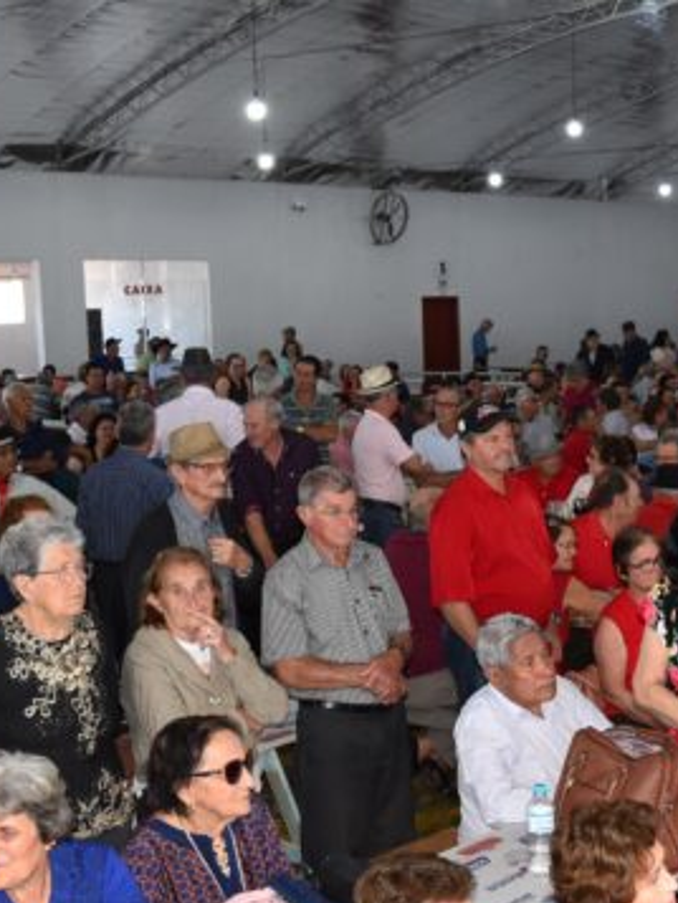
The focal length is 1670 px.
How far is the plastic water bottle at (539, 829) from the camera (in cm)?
416.4
